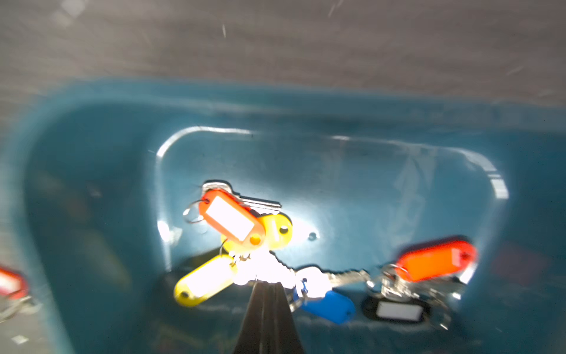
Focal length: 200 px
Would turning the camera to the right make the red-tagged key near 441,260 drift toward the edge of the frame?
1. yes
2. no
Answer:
2
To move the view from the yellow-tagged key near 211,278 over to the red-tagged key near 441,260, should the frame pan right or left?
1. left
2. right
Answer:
2
